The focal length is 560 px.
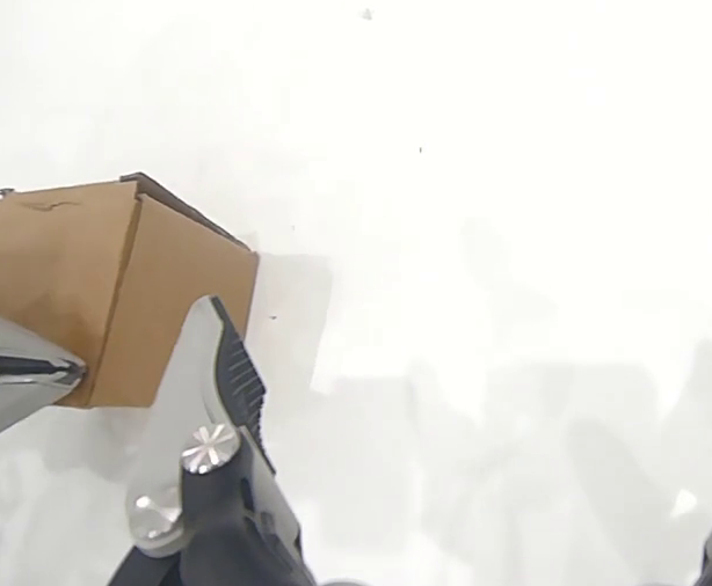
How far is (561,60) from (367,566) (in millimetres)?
256

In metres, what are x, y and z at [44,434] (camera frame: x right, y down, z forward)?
(-0.159, 0.073, 0.330)

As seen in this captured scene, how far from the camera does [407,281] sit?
265 mm

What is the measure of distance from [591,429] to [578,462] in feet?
0.047

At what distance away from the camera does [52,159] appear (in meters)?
0.405

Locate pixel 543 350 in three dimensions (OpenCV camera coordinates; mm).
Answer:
(82, 24, 227)

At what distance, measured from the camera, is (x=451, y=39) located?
0.299 metres

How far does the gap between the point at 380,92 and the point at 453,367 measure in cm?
16.2

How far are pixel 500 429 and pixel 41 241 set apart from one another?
0.644 feet

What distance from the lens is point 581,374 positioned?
0.217 meters

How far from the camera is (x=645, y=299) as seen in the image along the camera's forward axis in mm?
214

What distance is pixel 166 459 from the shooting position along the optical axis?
93 millimetres

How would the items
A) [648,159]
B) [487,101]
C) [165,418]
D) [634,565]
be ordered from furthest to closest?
[487,101] → [648,159] → [634,565] → [165,418]

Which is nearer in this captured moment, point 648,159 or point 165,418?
point 165,418

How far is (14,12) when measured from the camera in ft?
1.627

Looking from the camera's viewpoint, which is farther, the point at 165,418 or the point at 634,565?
the point at 634,565

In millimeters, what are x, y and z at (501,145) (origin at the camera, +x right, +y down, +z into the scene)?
(75, -75, 265)

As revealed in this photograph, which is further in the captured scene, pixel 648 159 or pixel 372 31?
pixel 372 31

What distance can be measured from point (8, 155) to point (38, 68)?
7.5cm

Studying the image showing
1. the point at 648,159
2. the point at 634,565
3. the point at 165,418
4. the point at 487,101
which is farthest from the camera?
the point at 487,101

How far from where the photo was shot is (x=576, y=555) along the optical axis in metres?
0.200

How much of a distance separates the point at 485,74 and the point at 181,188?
7.40 inches

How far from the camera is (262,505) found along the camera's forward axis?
8.6cm
